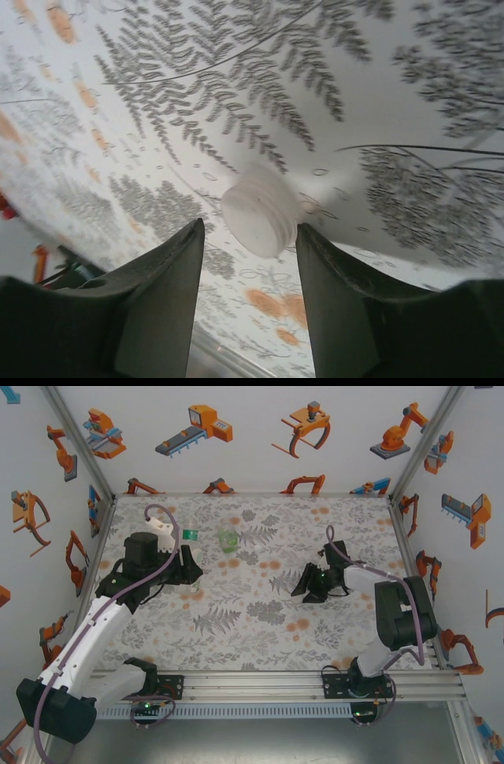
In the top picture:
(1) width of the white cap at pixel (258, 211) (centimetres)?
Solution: Approximately 4.1 centimetres.
